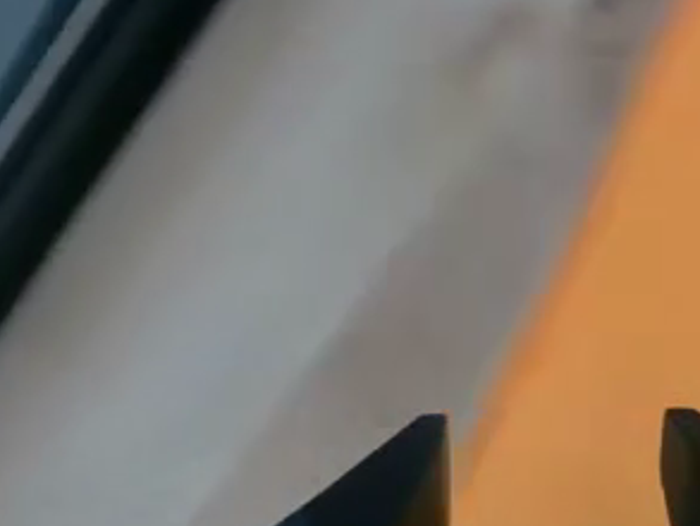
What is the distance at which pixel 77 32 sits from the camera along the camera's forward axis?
9.60 inches

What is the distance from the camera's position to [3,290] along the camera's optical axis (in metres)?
0.262

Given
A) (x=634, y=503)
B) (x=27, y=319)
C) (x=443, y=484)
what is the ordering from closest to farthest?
(x=443, y=484), (x=634, y=503), (x=27, y=319)

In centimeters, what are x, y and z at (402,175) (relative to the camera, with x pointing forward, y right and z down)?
(20.9, 1.5, -2.3)

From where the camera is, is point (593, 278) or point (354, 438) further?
point (354, 438)

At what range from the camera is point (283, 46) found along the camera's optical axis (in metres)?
0.232

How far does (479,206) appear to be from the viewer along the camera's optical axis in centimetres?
19.8

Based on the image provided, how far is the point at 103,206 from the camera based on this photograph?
0.255m

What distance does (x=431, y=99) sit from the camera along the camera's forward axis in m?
0.208

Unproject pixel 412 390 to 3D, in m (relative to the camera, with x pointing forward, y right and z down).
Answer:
(0.200, 0.017, 0.033)

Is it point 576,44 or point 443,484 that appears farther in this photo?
point 576,44

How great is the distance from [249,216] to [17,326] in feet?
0.297

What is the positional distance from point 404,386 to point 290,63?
0.323 feet

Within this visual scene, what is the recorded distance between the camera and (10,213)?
25.2 cm

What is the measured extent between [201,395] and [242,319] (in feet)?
0.083

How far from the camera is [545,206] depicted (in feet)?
0.622

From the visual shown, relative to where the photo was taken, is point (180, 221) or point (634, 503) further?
point (180, 221)

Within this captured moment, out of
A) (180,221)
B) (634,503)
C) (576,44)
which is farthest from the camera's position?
(180,221)

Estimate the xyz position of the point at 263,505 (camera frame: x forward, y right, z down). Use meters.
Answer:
(0.216, -0.023, 0.067)

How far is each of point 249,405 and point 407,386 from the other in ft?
0.158

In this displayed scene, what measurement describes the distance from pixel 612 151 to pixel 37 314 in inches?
7.27

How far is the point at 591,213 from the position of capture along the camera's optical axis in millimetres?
184

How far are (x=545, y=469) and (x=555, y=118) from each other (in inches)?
3.44
